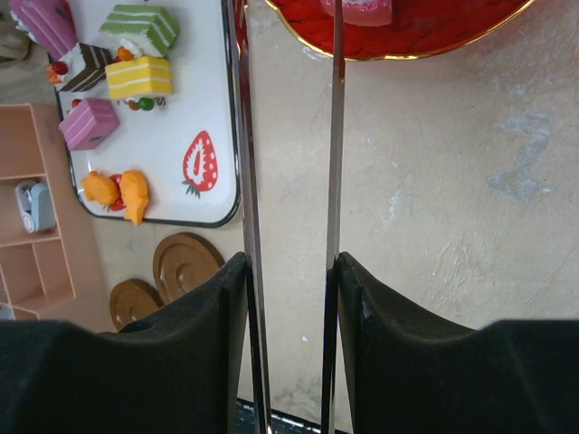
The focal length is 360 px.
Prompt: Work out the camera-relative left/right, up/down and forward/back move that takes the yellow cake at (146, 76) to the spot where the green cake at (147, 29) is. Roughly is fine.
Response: right 1 cm, then up 3 cm, then back 3 cm

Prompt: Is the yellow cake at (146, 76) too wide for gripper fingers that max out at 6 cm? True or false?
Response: false

